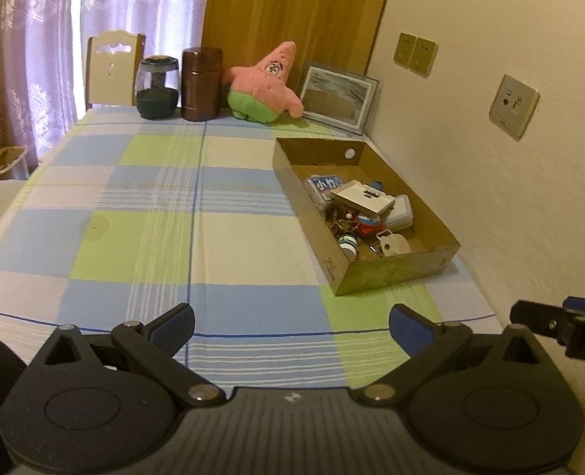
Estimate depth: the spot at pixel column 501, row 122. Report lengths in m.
0.377
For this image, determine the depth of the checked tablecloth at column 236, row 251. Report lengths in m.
0.417
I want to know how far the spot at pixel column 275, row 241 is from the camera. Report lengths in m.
0.445
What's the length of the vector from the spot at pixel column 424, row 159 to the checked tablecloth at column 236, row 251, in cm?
45.2
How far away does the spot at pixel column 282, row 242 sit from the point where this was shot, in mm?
446
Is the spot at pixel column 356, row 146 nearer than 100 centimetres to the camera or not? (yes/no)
yes
